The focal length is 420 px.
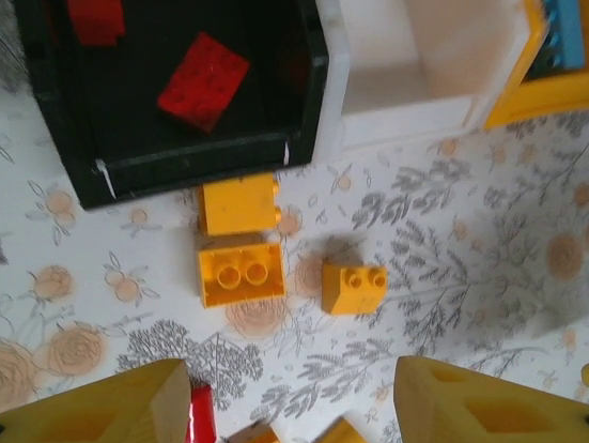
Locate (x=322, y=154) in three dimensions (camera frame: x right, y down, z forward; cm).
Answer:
(1.5, -3.7, 23.2)

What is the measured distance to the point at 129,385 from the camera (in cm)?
7.7

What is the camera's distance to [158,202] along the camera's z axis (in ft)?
0.80

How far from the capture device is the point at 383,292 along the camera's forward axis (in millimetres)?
258

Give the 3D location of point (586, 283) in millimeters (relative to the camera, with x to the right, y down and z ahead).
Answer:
(246, 52, 353)

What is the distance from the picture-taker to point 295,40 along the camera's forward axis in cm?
19.5

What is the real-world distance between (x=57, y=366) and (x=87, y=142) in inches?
4.98

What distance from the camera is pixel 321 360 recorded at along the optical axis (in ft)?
0.90

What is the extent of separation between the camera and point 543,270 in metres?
0.34

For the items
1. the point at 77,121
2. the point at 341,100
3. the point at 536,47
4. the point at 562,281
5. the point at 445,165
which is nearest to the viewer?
the point at 77,121

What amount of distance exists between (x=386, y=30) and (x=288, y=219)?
0.487 ft

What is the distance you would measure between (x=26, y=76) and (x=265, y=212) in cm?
15.0

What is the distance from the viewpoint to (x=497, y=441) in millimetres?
58

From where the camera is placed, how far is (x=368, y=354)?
0.29 meters

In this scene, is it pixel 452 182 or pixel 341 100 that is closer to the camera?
pixel 341 100

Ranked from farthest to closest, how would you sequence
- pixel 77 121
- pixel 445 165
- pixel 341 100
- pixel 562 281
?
pixel 562 281, pixel 445 165, pixel 341 100, pixel 77 121

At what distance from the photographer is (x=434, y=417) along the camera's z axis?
70 mm

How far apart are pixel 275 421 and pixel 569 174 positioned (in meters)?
0.30

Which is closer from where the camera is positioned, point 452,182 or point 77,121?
point 77,121

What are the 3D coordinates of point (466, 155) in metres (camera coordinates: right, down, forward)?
(0.129, -0.049, 0.315)

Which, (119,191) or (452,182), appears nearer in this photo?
(119,191)

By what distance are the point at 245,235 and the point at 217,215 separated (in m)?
0.04

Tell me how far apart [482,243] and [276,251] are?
6.75 inches
